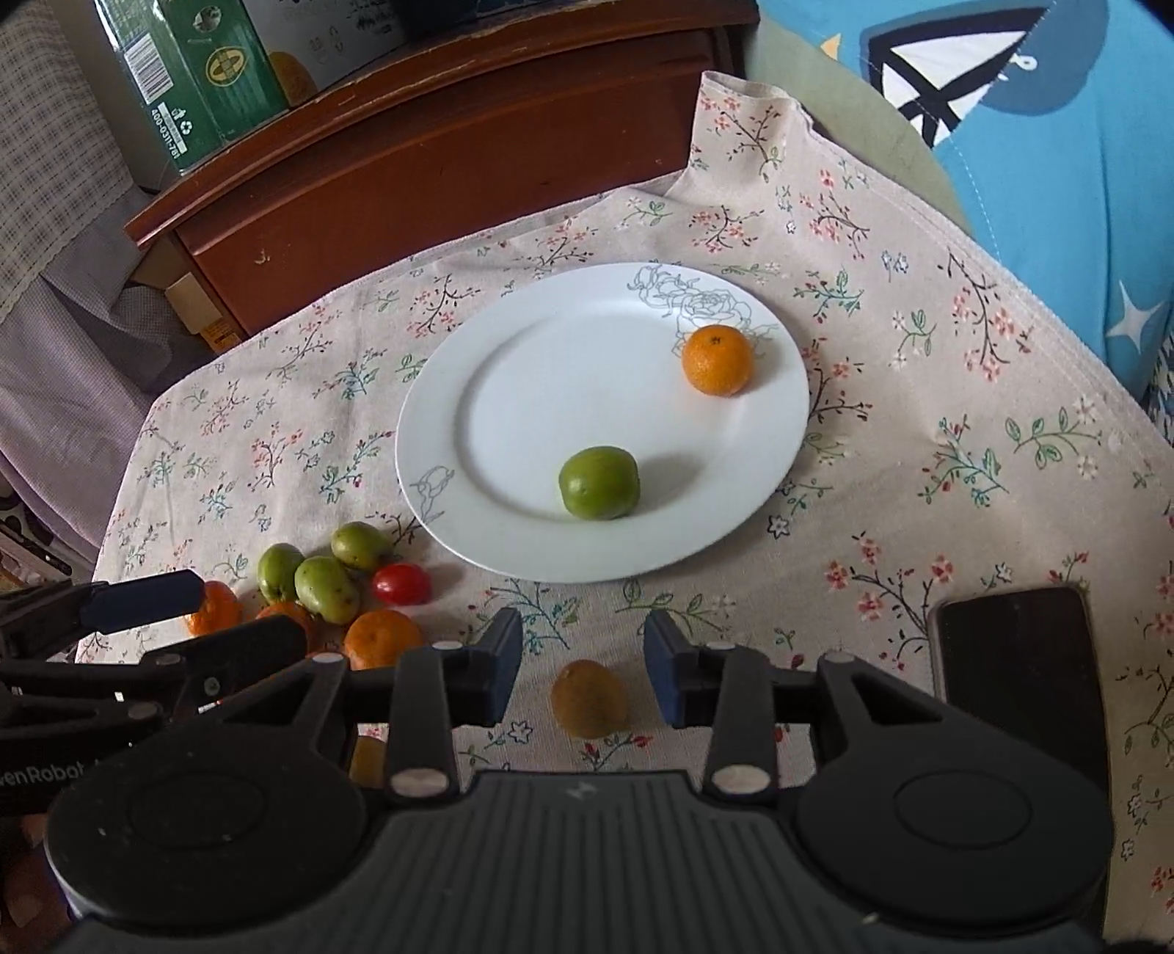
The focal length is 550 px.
The green fruit located at column 601, row 478 width? (Unit: mm) Just the number.
32
Tell me: the brown fruit located at column 588, row 700 or the green fruit located at column 601, row 478, which is nearer the camera?
brown fruit
Depth-wise, which is further back, the white plate or the cherry tomato?
white plate
